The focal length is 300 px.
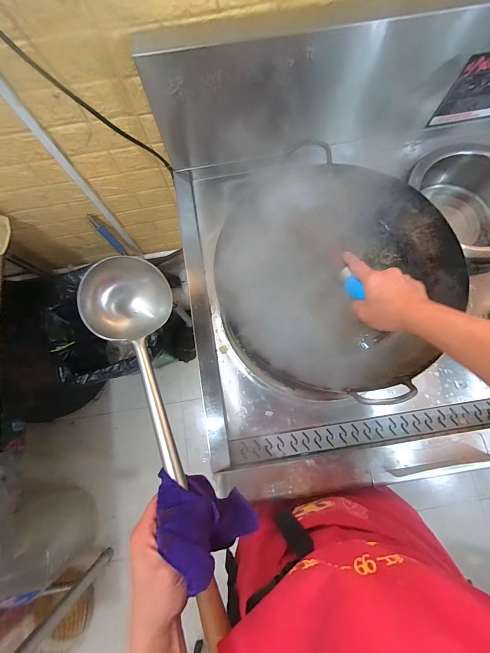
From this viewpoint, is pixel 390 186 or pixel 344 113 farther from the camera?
pixel 344 113

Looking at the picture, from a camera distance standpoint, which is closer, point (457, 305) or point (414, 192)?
point (457, 305)

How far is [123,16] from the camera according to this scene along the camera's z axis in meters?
0.454

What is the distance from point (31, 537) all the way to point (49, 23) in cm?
145.0

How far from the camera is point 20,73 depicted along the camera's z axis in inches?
20.04

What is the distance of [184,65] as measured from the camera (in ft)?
1.639

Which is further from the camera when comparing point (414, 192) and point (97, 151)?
point (97, 151)

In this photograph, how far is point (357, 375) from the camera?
46.1 centimetres

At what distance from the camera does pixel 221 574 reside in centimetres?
56.9

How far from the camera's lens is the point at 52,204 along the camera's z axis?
80.4 centimetres

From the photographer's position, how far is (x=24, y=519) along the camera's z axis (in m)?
1.068

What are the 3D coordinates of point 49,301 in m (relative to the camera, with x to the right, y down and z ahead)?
(-0.804, -0.102, 1.218)

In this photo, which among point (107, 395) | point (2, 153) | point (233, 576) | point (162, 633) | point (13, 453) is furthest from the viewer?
point (107, 395)

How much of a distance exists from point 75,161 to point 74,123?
3.83 inches

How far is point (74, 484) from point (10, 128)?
1264 millimetres

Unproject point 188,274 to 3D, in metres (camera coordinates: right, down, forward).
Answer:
(-0.122, -0.113, 0.640)

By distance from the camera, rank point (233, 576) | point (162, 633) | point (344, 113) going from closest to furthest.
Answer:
point (162, 633)
point (233, 576)
point (344, 113)

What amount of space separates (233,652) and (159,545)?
0.110 metres

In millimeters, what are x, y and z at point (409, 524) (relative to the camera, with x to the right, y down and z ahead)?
(258, 311, 464)

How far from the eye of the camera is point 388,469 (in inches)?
21.41

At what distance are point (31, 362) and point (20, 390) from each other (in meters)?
0.110

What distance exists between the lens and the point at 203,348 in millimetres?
618

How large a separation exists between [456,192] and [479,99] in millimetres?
191
